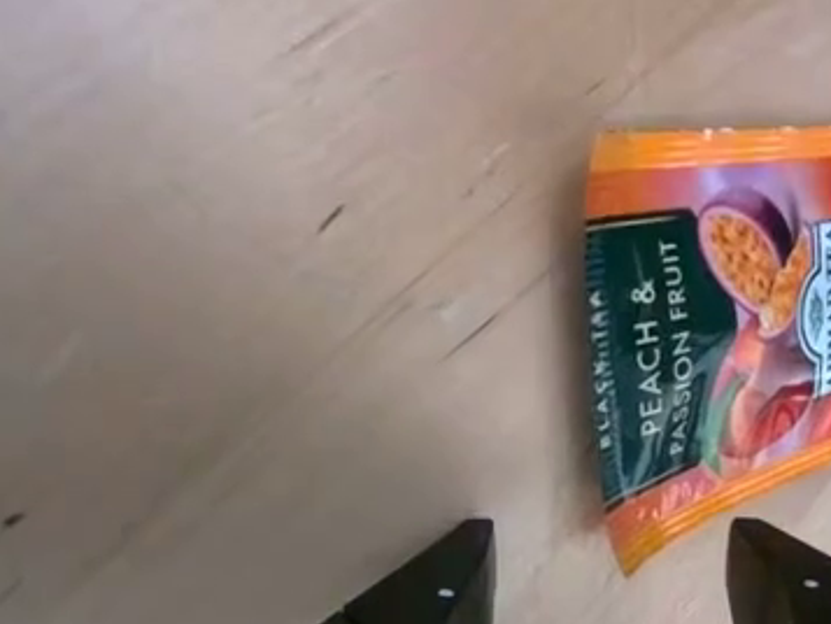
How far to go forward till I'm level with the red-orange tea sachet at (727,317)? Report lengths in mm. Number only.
22
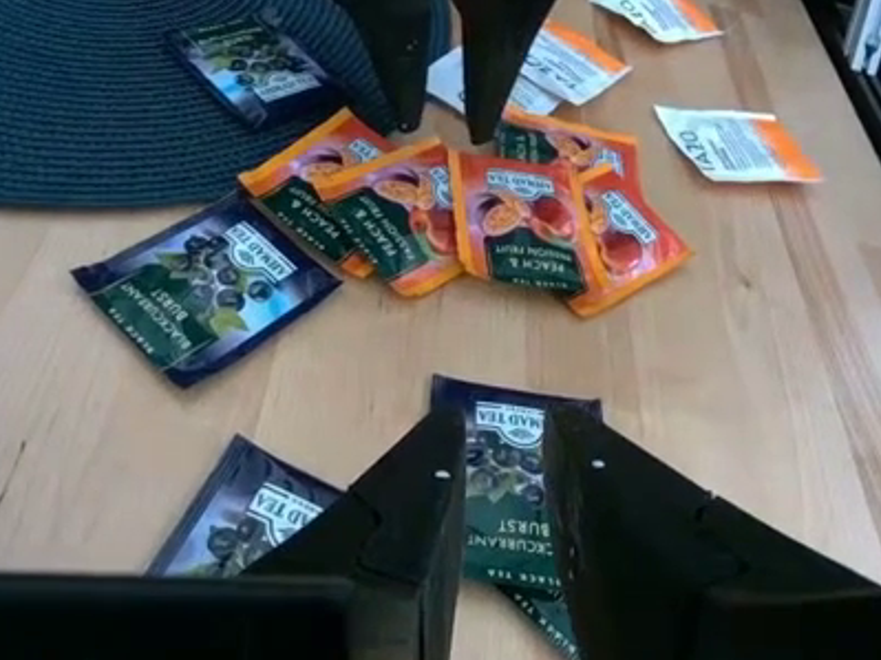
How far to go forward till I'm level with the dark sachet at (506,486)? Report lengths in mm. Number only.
108
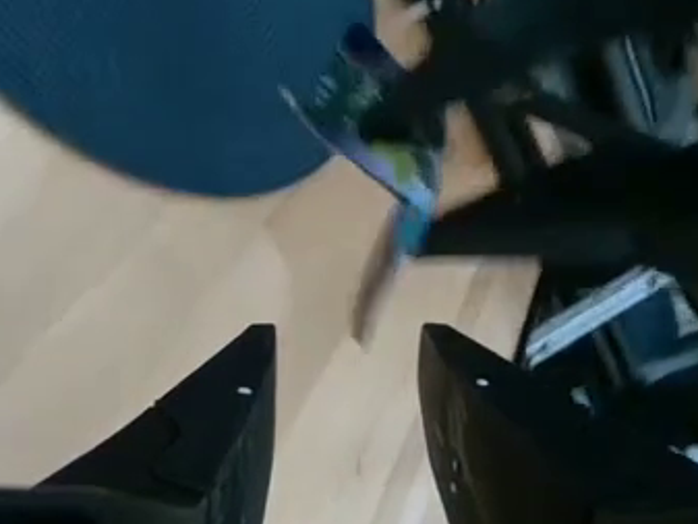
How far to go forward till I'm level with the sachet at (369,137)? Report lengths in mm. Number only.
75
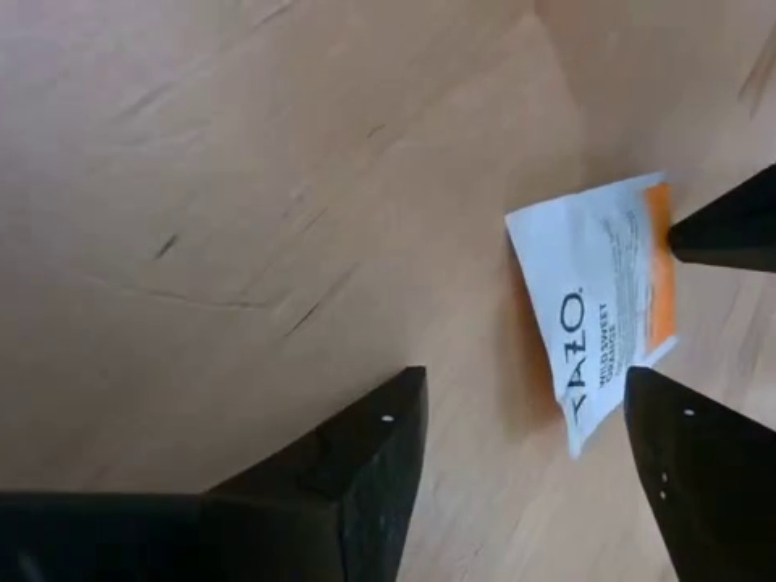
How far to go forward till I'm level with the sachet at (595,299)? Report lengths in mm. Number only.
33
